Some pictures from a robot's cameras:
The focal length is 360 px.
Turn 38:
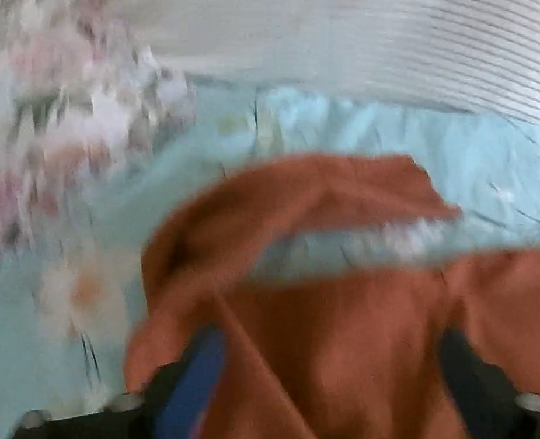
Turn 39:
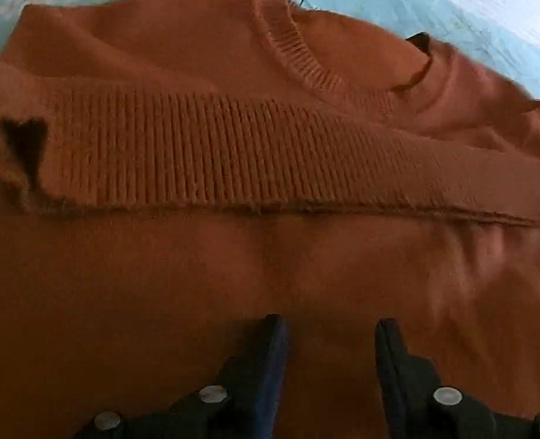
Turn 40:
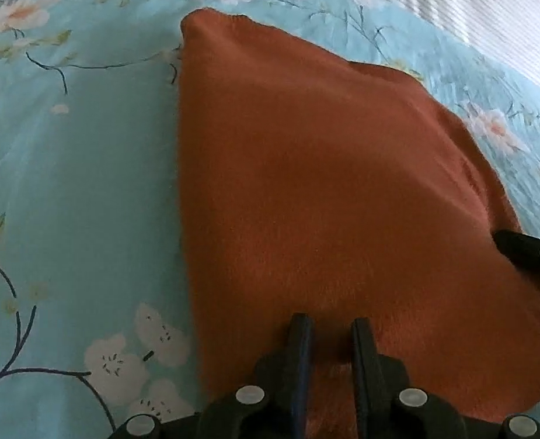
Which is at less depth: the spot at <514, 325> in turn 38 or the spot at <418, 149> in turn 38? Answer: the spot at <514, 325> in turn 38
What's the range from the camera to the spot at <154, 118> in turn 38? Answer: about 37.2 centimetres
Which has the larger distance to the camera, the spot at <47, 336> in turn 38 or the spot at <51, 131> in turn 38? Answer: the spot at <51, 131> in turn 38
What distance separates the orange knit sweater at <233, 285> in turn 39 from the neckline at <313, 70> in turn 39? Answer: about 14.5 centimetres
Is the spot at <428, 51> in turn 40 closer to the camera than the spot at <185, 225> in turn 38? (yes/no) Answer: no
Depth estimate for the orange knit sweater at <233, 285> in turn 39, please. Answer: about 12.6 centimetres
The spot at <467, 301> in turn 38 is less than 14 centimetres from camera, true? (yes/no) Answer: no
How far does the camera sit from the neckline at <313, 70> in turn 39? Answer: about 20.7 centimetres
